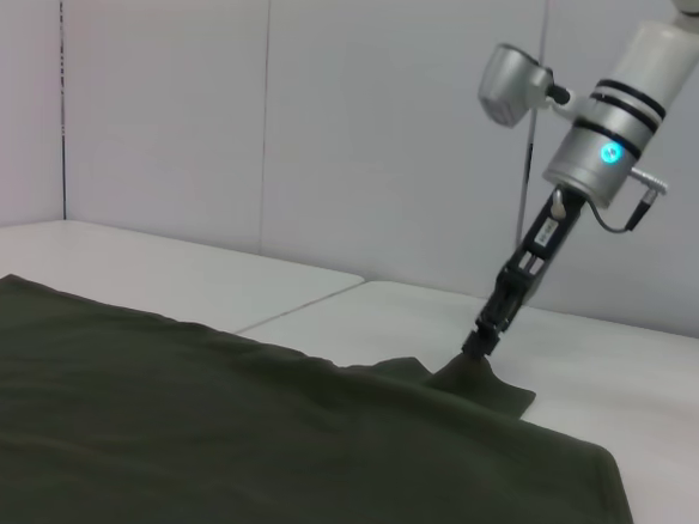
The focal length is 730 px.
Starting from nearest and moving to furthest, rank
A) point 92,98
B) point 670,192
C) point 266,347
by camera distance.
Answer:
point 266,347 < point 670,192 < point 92,98

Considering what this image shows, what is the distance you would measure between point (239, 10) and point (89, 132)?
33.5 cm

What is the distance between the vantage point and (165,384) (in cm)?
57.7

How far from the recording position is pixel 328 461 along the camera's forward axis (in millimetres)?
474

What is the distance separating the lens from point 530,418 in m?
0.573

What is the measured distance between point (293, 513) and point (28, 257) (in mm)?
663

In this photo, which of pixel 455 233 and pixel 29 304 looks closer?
pixel 29 304

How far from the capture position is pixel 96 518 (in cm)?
39.4

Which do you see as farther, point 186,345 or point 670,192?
point 670,192

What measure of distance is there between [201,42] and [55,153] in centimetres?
32.5

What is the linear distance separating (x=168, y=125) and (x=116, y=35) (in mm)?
156

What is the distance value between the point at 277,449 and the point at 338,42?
2.035 ft

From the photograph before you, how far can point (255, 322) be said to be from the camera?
29.71 inches

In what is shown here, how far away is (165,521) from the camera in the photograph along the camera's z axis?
0.397 m

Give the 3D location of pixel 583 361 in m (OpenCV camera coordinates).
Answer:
(0.225, 0.096, 0.713)

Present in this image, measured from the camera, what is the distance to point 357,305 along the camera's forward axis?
33.68 inches

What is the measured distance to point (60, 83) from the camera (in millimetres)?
1151

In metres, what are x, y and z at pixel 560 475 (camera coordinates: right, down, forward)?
(0.135, 0.137, 0.475)

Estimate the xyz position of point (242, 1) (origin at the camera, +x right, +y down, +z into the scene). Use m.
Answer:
(-0.146, -0.355, 0.996)

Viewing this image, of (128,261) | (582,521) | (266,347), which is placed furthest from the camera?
(128,261)

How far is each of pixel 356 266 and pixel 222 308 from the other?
0.854 ft

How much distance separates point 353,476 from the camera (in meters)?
0.457
